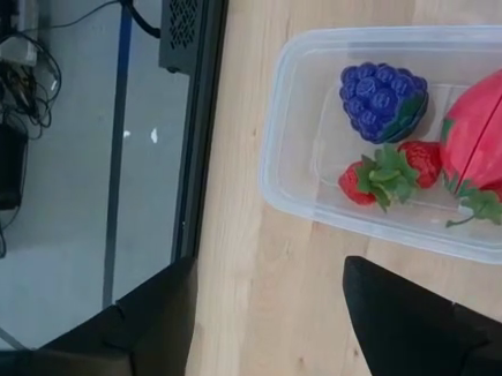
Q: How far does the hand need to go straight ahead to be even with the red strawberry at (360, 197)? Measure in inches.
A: 5.8 inches along the approach axis.
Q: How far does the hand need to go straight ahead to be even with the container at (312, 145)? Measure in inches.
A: 8.0 inches along the approach axis.
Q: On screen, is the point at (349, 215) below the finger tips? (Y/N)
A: N.
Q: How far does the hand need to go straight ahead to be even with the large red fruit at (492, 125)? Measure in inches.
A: 4.1 inches along the approach axis.
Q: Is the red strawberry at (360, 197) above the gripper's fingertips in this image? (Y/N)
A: Y.
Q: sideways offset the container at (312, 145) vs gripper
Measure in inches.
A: Close to 1.9 inches to the right.
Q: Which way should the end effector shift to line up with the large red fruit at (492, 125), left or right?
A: Looks like right.
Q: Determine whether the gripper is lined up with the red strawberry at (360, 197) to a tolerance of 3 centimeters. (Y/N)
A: N
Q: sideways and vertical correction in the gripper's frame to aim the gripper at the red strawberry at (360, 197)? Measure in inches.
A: In the gripper's own frame, pointing the fingers straight at the red strawberry at (360, 197) calls for a shift of 2.8 inches to the right and 0.9 inches down.
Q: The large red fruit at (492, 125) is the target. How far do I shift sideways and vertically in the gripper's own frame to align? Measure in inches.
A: Shift 4.9 inches to the right and 1.2 inches up.
